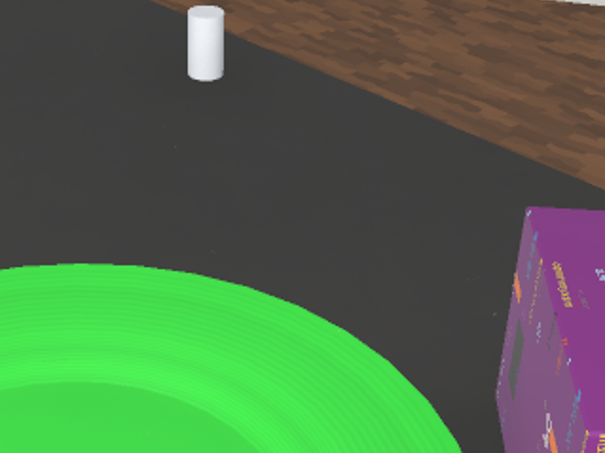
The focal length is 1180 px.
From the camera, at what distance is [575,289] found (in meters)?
0.289

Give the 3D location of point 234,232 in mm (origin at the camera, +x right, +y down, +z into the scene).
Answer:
(-25, 2, 431)

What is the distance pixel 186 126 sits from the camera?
50.3cm

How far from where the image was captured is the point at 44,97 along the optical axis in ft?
1.707

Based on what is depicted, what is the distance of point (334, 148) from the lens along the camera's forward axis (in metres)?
0.492

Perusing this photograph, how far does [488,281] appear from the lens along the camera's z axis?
1.351ft

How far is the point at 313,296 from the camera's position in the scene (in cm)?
39.9

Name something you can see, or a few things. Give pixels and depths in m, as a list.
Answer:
- cap (205, 42): 0.533 m

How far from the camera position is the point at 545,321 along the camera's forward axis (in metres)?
0.292

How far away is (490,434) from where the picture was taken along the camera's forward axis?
34.3 cm
